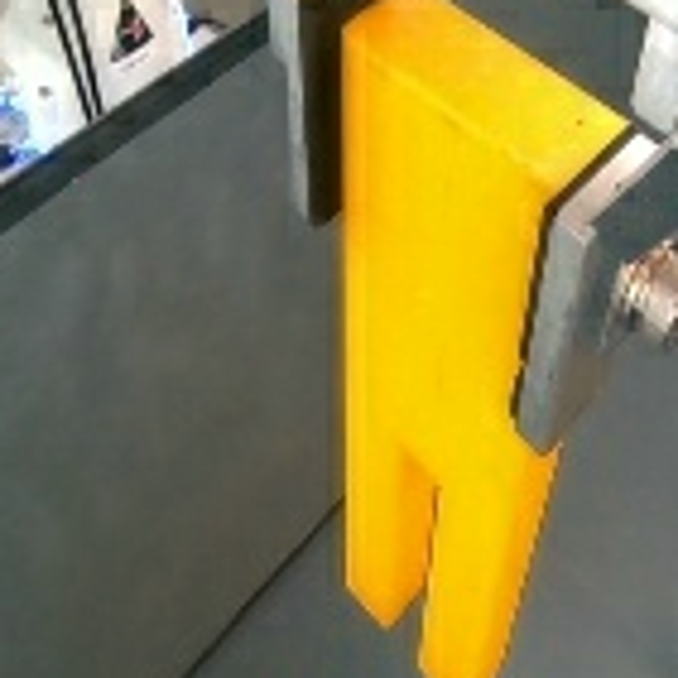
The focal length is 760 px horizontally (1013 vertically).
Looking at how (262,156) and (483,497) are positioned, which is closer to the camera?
(483,497)

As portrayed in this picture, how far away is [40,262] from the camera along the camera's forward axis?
0.41 meters

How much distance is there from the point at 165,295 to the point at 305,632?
0.17 meters

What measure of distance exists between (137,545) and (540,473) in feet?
1.04

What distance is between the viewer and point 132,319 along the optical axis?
0.43m

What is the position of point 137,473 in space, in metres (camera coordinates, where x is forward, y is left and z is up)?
(0.428, 0.113, -0.057)

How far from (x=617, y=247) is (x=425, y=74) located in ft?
0.15

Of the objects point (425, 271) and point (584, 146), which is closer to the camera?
point (584, 146)

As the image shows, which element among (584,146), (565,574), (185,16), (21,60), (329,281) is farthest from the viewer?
(185,16)

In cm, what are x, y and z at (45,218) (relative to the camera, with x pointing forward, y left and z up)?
(41.5, 15.5, 4.7)

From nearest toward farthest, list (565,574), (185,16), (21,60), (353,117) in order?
(353,117) → (565,574) → (21,60) → (185,16)

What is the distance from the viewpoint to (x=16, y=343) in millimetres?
403

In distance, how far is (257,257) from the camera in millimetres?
472

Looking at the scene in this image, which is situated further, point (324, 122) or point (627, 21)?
point (627, 21)

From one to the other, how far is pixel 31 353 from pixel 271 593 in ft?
0.57

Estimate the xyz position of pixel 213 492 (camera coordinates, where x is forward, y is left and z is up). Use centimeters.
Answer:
(44.8, 7.4, -6.9)

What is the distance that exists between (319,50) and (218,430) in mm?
328

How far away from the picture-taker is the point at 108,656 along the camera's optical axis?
0.41 meters

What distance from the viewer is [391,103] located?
136mm

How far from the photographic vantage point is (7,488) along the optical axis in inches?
15.57

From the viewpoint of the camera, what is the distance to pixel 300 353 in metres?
0.48

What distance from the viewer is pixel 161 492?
434mm

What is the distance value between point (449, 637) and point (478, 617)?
0.069 ft
